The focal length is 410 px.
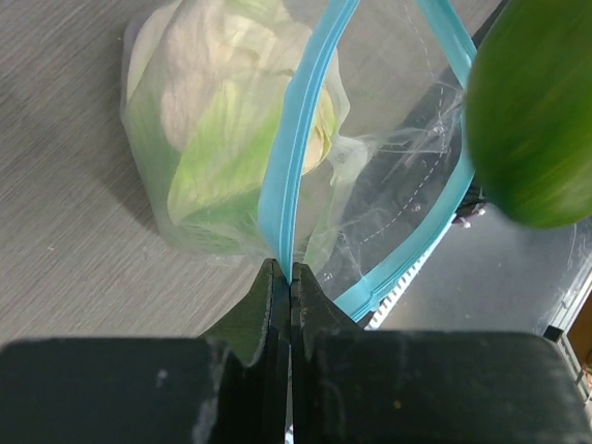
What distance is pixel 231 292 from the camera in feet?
1.30

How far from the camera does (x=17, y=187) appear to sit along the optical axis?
11.41 inches

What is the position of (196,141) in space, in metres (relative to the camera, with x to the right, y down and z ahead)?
(-0.045, -0.036, 0.181)

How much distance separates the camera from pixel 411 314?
54.6 centimetres

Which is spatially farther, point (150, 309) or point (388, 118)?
point (388, 118)

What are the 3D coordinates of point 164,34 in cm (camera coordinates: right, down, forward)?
(-6.1, -8.7, 18.6)

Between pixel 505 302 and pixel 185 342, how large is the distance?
74.0 cm

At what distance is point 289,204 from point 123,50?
25.5 cm

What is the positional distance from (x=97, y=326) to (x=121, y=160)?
138 millimetres

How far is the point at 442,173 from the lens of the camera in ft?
1.65

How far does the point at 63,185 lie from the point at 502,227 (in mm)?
596

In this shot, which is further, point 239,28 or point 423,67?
point 423,67

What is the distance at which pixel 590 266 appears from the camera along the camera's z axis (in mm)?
825

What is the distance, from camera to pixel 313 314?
0.09 m

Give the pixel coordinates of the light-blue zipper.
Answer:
(301,122)

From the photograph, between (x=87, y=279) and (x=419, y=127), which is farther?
(x=419, y=127)

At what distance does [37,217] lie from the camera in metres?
0.30

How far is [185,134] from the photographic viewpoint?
184 mm
